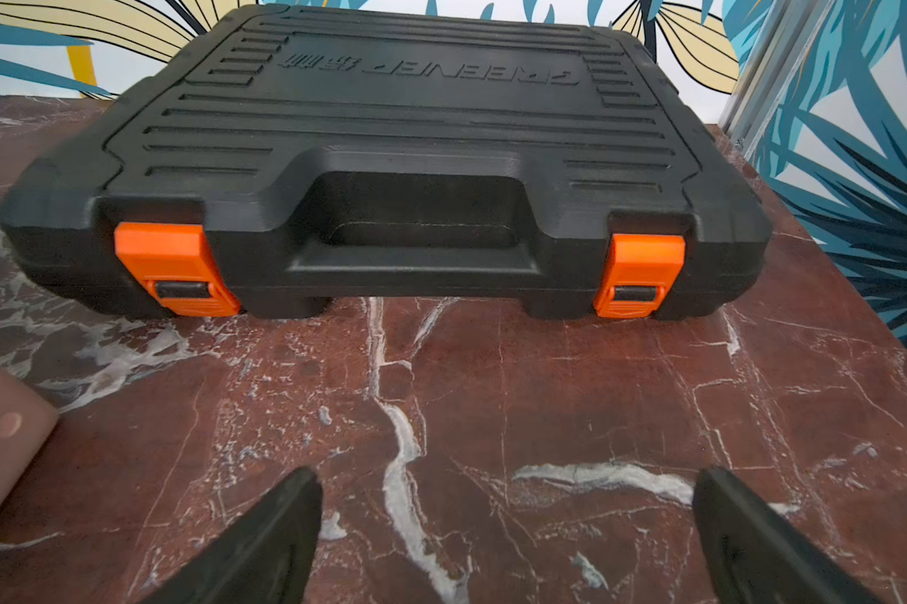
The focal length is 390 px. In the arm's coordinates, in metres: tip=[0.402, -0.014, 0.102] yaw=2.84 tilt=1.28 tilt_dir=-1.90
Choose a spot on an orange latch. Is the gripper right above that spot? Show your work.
Orange latch: pixel (645, 258)
Going straight down, the gripper lands at: (492, 571)
Error right in the picture ≈ 0.070 m
Error up in the picture ≈ 0.109 m
Picture right, in the arm's axes = (cos(yaw), sin(yaw)) = (cos(2.84), sin(2.84)) = (-0.955, 0.297)
Picture up, in the arm's axes = (-sin(yaw), cos(yaw)) = (-0.297, -0.955)
Move = error right × picture right + error up × picture up = 0.070 × (-0.955, 0.297) + 0.109 × (-0.297, -0.955) = (-0.099, -0.083) m
Goal = tip + move = (0.402, -0.014) + (-0.099, -0.083) = (0.303, -0.097) m
Length of the move = √((-0.099)² + (-0.083)²) = 0.129 m
Lined up (within 0.02 m)? 0.129 ≥ 0.02, so no
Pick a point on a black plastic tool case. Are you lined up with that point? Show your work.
Black plastic tool case: pixel (383, 154)
Going straight down, the gripper lands at: (492, 571)
Error right in the picture ≈ -0.066 m
Error up in the picture ≈ 0.150 m
Picture right, in the arm's axes = (cos(yaw), sin(yaw)) = (cos(2.84), sin(2.84)) = (-0.955, 0.297)
Picture up, in the arm's axes = (-sin(yaw), cos(yaw)) = (-0.297, -0.955)
Move = error right × picture right + error up × picture up = -0.066 × (-0.955, 0.297) + 0.150 × (-0.297, -0.955) = (0.018, -0.163) m
Goal = tip + move = (0.402, -0.014) + (0.018, -0.163) = (0.420, -0.177) m
Length of the move = √(0.018² + (-0.163)²) = 0.164 m
Lined up (within 0.02 m)? 0.164 ≥ 0.02, so no
